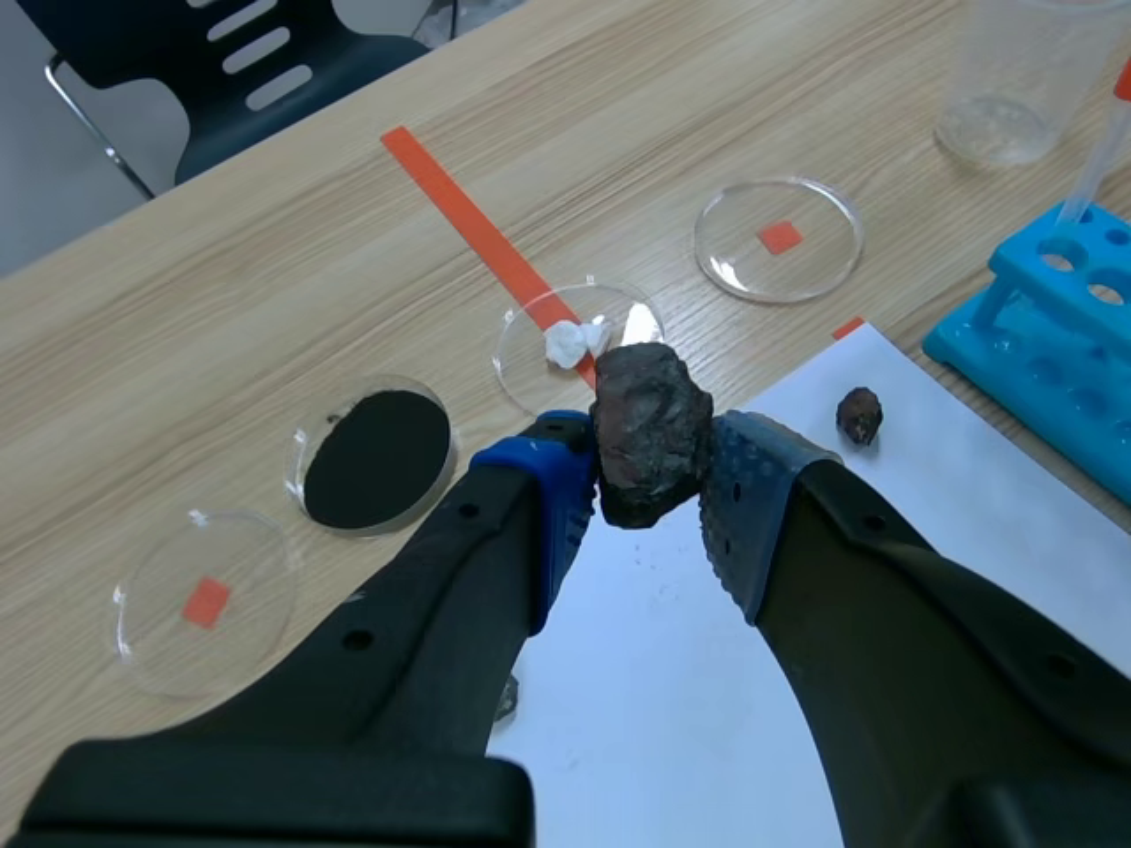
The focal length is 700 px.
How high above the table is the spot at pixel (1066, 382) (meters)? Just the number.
0.022

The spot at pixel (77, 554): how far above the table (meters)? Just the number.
0.000

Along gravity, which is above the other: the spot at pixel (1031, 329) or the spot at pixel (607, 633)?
spot at pixel (1031, 329)

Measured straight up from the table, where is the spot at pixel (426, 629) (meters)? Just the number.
0.221

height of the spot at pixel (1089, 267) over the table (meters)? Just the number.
0.072

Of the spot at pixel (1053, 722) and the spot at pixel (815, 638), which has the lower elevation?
spot at pixel (815, 638)

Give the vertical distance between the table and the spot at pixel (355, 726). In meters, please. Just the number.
0.232

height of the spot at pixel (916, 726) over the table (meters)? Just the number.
0.202

